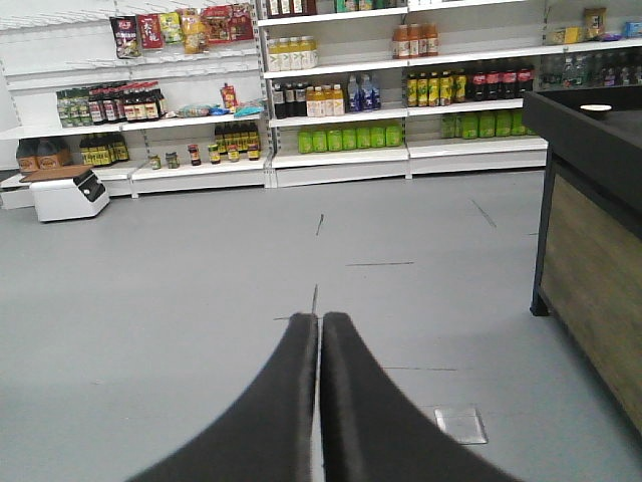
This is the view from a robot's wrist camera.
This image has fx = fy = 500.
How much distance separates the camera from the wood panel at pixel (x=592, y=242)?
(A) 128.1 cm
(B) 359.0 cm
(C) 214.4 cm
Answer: A
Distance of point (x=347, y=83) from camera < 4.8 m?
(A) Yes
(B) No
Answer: A
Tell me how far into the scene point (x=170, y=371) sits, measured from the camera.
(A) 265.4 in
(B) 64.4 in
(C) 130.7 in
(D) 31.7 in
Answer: B
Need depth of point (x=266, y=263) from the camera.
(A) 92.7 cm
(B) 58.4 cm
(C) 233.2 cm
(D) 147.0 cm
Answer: C
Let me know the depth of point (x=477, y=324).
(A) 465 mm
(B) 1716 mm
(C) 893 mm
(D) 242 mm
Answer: B
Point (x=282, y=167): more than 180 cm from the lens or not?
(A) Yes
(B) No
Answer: A
